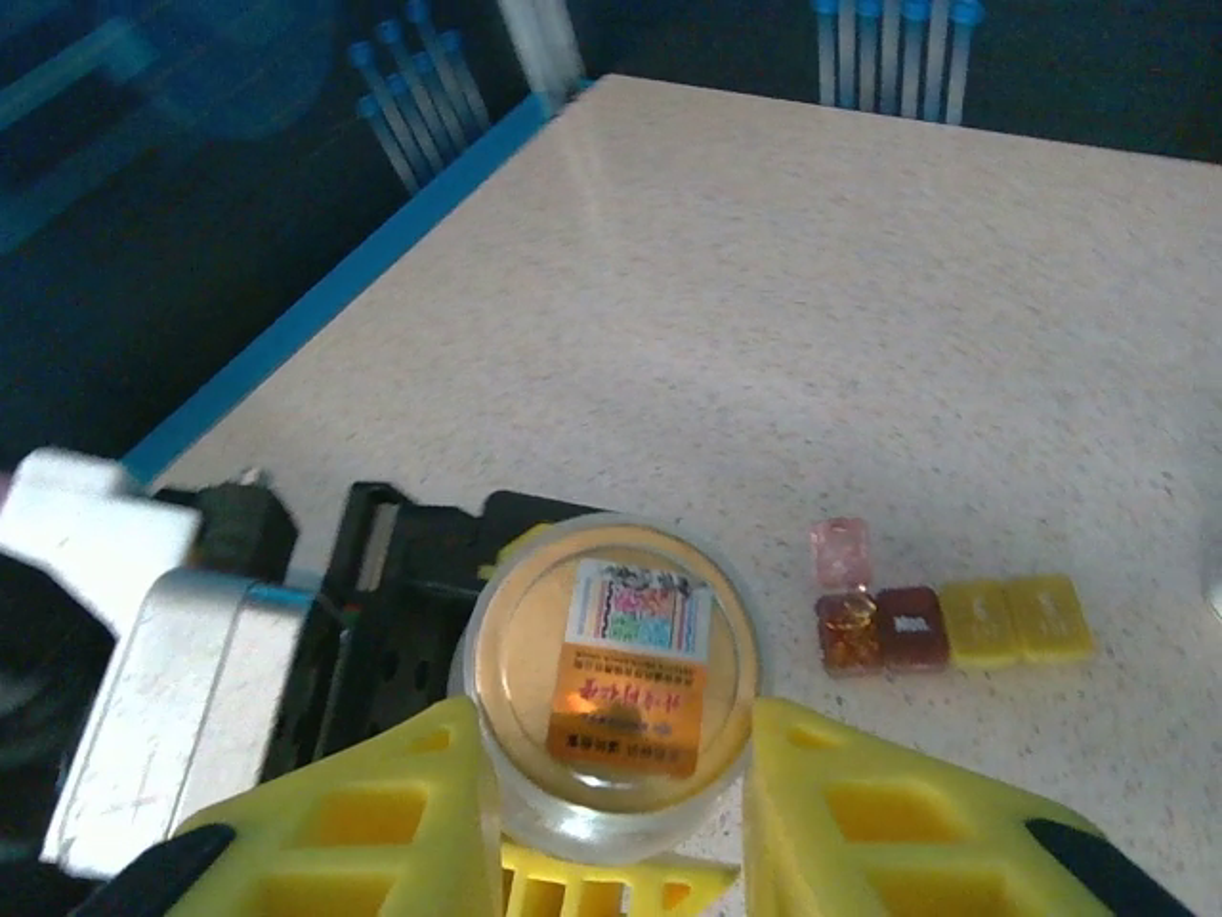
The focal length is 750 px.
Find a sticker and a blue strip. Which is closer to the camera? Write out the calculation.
Sticker: pixel (634, 654), depth ≈ 8.9 cm
Blue strip: pixel (329, 297), depth ≈ 70.0 cm
Comparison: 8.9 < 70.0
Closer to the camera: sticker
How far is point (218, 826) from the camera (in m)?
0.063
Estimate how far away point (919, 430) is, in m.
0.436
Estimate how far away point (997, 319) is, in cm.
46.6
